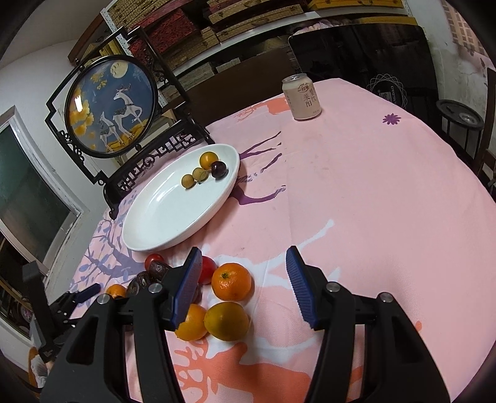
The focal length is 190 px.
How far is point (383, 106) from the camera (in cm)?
25.2
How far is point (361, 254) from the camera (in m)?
0.139
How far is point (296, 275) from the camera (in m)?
0.098
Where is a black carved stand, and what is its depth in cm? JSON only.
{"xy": [112, 105], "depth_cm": 38.4}
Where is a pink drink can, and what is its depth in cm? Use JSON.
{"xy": [302, 97], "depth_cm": 31.6}
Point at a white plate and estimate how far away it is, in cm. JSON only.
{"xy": [161, 244], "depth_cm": 21.8}
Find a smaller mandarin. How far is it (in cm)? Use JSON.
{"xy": [232, 281], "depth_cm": 15.6}
